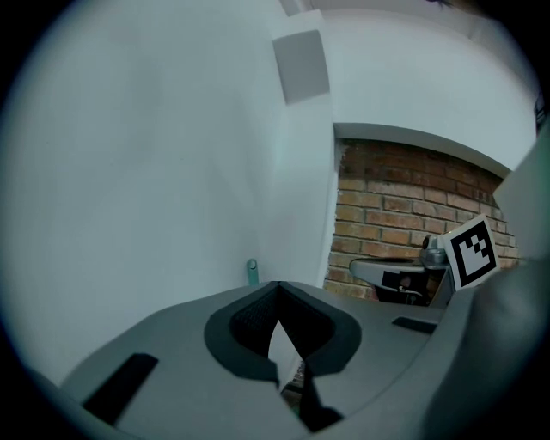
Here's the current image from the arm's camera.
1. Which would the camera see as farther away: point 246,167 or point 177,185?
point 246,167
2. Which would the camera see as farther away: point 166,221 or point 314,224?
point 314,224
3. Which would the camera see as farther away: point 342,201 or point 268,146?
point 342,201
